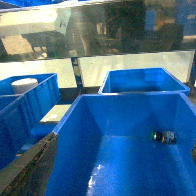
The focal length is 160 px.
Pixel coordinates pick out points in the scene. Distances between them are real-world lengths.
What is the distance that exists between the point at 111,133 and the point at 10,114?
0.353 meters

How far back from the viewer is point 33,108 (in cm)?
75.3

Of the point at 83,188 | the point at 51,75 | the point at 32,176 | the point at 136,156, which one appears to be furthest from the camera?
the point at 51,75

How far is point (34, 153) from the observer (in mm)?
80

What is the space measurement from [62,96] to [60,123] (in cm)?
67.6

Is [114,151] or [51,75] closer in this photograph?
[114,151]

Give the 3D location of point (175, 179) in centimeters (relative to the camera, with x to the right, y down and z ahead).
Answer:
(20.9, 22.1, 42.5)

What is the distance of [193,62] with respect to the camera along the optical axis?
86.3 centimetres

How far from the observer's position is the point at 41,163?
3.21 inches

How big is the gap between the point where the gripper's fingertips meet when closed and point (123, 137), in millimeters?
530

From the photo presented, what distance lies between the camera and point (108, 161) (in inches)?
20.21

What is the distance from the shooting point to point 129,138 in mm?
598

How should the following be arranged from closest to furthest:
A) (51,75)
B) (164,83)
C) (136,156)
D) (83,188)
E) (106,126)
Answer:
(83,188) < (136,156) < (106,126) < (164,83) < (51,75)

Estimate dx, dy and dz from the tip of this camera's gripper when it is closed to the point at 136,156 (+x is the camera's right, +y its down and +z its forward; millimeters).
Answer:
(106, 165, 416)

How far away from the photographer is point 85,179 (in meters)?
0.467

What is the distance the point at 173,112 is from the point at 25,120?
556 mm

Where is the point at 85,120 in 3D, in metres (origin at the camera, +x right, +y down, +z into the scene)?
(-0.043, 0.080, 0.580)

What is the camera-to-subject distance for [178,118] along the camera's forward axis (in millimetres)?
523

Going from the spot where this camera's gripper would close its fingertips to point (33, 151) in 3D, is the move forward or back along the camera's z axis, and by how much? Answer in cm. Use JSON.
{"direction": "back", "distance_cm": 1.9}

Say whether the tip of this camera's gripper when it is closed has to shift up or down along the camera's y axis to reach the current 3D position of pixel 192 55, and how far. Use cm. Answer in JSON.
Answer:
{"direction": "up", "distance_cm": 25.2}

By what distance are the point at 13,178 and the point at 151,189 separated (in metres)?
0.438

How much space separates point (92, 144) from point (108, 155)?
8.4 cm

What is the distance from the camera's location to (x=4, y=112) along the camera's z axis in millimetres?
527

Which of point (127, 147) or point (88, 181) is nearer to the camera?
point (88, 181)

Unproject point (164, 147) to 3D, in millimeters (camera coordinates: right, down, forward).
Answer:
(221, 165, 533)

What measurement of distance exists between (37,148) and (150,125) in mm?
542
